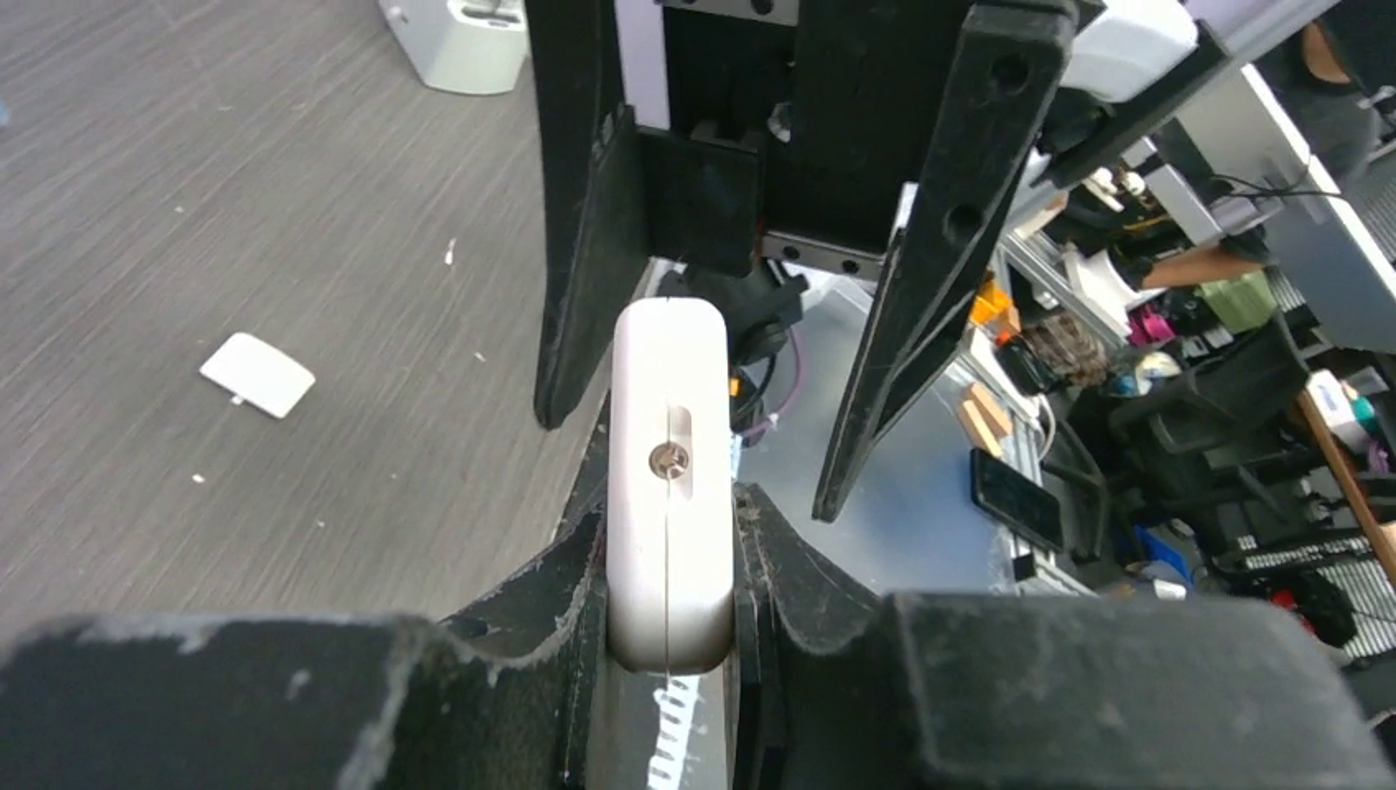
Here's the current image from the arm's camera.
Please tell me the depth of the white remote control as seen from the camera. Answer in millimetres. Roughly is fine. Tell me briefly.
It's roughly 97 mm from the lens.
How wide is the white remote control where the fingers would close on it (millimetres)? Roughly is fine. Tell me briefly.
The white remote control: about 16 mm.
Measure the white remote control for me, longest side. Answer in millimetres. Roughly is fine. Tell me briefly.
It's 52 mm long.
